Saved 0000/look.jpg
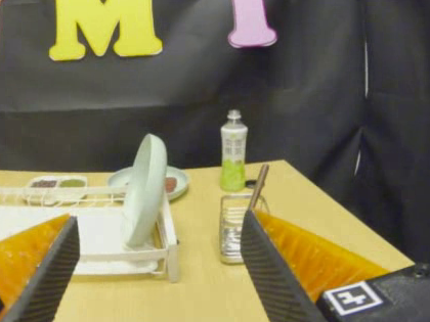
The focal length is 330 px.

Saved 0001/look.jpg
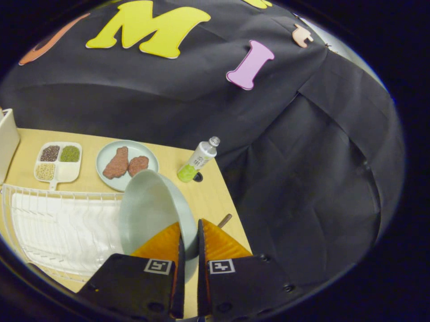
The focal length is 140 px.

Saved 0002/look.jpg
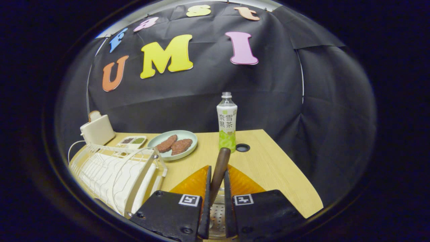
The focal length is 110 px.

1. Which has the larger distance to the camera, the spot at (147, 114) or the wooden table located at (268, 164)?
spot at (147, 114)
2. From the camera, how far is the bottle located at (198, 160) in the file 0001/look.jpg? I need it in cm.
42.0
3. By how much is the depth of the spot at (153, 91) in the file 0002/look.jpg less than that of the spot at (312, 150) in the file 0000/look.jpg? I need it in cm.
59.6
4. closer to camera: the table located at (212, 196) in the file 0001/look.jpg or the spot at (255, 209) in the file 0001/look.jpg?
table located at (212, 196) in the file 0001/look.jpg
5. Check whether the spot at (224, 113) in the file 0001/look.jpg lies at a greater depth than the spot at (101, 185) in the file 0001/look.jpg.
yes
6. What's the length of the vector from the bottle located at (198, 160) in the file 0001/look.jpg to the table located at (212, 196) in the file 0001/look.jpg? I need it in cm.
20.2
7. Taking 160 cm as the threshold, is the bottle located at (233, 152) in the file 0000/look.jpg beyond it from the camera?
no
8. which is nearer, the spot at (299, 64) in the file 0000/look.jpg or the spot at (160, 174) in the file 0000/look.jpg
spot at (160, 174) in the file 0000/look.jpg
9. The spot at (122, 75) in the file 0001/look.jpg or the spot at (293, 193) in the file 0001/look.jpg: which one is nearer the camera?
spot at (122, 75) in the file 0001/look.jpg
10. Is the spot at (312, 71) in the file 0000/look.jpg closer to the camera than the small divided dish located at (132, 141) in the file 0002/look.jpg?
no
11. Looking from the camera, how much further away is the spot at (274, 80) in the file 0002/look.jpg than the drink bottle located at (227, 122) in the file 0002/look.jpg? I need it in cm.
23.2
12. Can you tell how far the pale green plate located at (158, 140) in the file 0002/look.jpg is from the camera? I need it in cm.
41.6
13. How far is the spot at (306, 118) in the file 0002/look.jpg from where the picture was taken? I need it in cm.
52.8
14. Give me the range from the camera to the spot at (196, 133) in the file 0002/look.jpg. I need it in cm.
49.7
